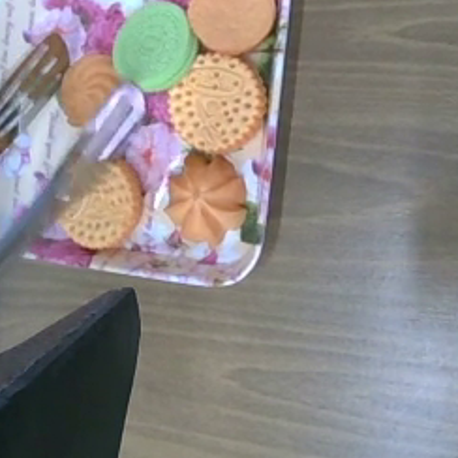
Operator: To shrink the gap between the round orange biscuit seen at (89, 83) and the dotted orange cookie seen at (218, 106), which way in the picture should the round orange biscuit be slid, left or right?
Robot: Right.
Operator: Suppose a robot must pull the round orange biscuit, not push it, so it lines up with the image centre. Which side of the round orange biscuit should the gripper hold, right or left?
Robot: Right.
